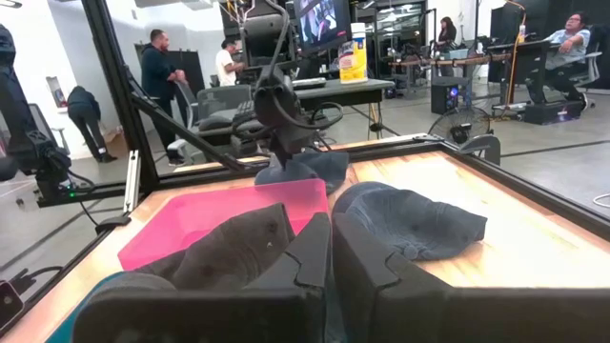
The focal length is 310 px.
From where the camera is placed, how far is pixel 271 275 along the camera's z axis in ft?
0.204

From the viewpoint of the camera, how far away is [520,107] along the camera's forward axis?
317.8cm

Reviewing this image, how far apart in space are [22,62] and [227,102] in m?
3.178

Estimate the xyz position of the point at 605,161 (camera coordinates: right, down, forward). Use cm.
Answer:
(210.8, -7.9, 214.5)

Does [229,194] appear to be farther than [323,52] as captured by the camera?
No

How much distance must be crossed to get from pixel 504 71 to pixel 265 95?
3822 mm

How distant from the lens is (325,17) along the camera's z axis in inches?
42.81

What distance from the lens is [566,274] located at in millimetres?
333

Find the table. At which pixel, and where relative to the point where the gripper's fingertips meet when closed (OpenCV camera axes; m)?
[448,211], offset (0.177, 0.033, 0.294)

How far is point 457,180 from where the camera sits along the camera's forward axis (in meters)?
0.590

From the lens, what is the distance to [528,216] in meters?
0.444

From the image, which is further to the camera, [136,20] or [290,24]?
[136,20]

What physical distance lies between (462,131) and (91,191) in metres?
2.408

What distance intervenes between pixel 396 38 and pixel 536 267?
15.801 feet

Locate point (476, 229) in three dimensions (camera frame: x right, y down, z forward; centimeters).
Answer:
(21.5, 7.1, 38.5)

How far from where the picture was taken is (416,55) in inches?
177.09

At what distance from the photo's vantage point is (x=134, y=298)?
0.108 ft

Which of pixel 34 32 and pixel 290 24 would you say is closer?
pixel 290 24
